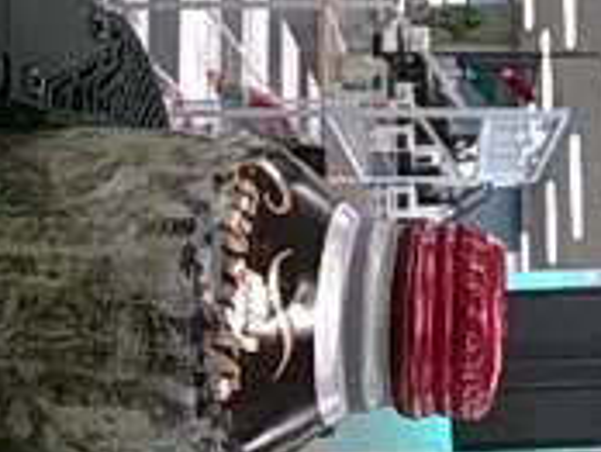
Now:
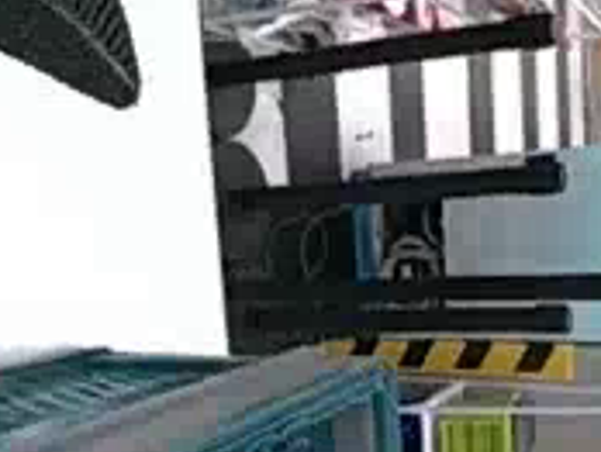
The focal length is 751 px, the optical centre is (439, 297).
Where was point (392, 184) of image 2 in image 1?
hidden
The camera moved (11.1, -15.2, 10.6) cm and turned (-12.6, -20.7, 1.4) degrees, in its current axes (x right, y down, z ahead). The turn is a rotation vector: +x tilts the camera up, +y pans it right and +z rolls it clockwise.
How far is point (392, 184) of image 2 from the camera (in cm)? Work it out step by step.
Match in image 1: hidden, so can't triangulate
Depth by eye ~ 173.0 cm
